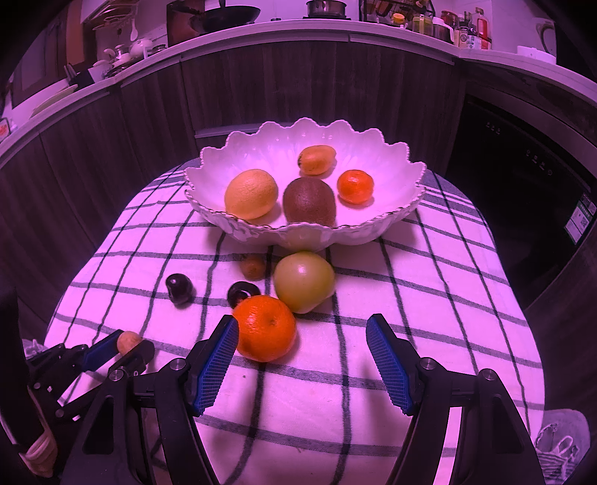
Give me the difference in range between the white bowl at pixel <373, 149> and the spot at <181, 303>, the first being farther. 11.4 centimetres.
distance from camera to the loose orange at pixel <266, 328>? 14.0 centimetres.
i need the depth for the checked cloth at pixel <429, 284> 20.2 centimetres.
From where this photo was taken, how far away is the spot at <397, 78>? 52.6 centimetres.
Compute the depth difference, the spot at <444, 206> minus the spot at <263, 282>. 7.9 centimetres.
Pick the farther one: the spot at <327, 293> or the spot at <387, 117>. The spot at <387, 117>.
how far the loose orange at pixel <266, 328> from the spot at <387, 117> 78.5 centimetres.
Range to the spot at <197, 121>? 71.5 centimetres.
